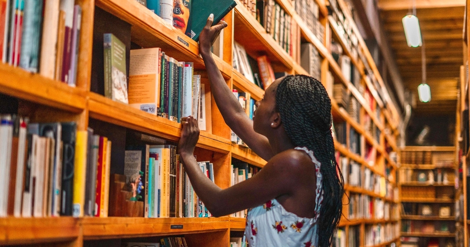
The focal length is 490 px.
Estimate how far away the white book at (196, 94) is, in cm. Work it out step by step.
Endpoints: (196, 74), (195, 119)
True size ~ 20.4 cm
Apparent size = sqrt((196 - 195)**2 + (119 - 74)**2) = 45 px
Distance from the camera = focal length * true size / apparent size = 490 * 20.4 / 45 = 222.1 cm
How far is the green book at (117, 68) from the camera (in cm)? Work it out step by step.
Endpoints: (113, 35), (116, 100)
True size ~ 23.2 cm
Apparent size = sqrt((116 - 113)**2 + (100 - 35)**2) = 65 px
Distance from the camera = focal length * true size / apparent size = 490 * 23.2 / 65 = 174.9 cm
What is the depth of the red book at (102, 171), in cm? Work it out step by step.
Endpoints: (104, 136), (98, 216)
True size ~ 25.2 cm
Apparent size = sqrt((104 - 98)**2 + (216 - 136)**2) = 80 px
Distance from the camera = focal length * true size / apparent size = 490 * 25.2 / 80 = 154.3 cm
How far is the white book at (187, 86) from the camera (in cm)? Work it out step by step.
Endpoints: (188, 62), (186, 116)
True size ~ 23.9 cm
Apparent size = sqrt((188 - 186)**2 + (116 - 62)**2) = 54 px
Distance from the camera = focal length * true size / apparent size = 490 * 23.9 / 54 = 216.9 cm
